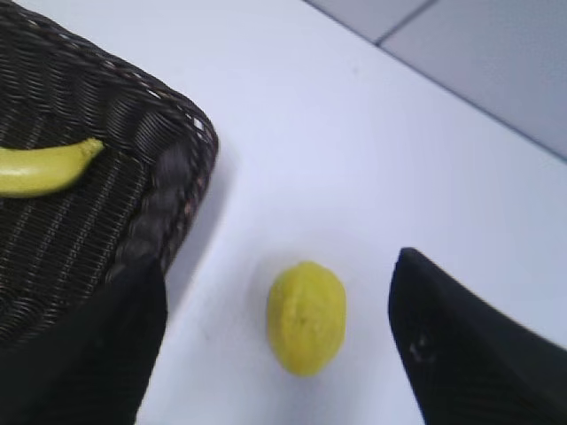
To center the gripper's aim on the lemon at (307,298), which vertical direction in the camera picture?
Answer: down
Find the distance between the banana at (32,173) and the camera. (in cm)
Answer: 30.6 centimeters
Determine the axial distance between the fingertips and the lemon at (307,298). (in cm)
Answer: 14.7 centimeters
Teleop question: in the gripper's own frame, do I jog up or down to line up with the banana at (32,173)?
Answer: down
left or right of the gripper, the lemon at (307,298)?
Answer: right
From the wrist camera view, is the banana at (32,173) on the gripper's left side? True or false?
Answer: true
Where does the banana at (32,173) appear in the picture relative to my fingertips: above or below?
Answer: above
